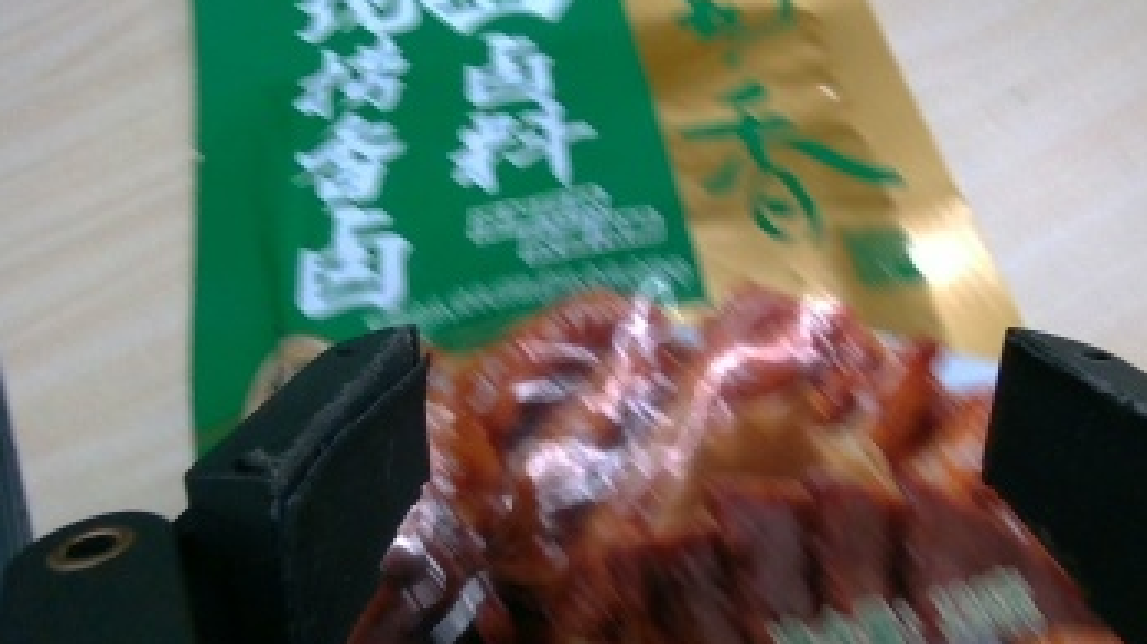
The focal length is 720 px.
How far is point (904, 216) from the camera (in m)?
0.147
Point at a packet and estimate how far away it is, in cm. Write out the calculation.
Position in the image: (530, 113)
Edges: (198, 186), (948, 181)
Size in pixels = sqrt((948 - 198)**2 + (186 - 181)**2) = 750 px
True size ~ 16.8 cm
Depth = focal length * true size / size in pixels = 720 * 16.8 / 750 = 16.1 cm
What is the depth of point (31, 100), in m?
0.185
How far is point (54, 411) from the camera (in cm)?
14.7
